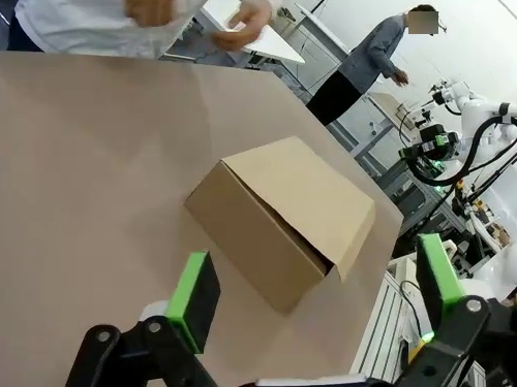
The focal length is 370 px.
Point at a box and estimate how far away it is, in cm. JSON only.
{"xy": [282, 214], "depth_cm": 42.0}
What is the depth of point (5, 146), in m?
0.287
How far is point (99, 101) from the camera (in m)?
0.450
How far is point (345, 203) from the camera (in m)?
0.556
